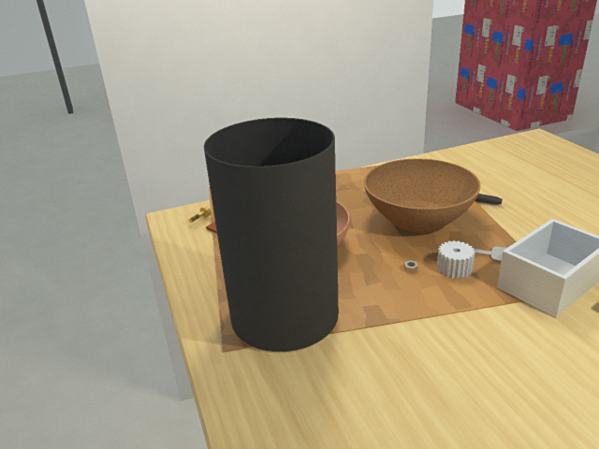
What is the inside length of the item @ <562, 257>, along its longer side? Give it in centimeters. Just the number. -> 8.0
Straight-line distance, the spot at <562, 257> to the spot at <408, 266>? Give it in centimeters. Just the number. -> 15.9
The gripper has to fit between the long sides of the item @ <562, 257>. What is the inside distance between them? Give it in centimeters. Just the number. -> 5.4
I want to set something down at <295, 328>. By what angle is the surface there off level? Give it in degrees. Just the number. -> 90
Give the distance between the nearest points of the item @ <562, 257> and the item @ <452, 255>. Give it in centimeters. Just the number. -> 3.0
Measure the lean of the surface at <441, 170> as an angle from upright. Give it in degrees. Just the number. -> 23
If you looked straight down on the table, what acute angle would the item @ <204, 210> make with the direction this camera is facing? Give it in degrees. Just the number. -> 37
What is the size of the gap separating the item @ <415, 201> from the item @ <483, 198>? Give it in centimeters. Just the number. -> 3.3
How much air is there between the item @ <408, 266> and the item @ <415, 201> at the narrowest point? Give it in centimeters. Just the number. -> 4.7
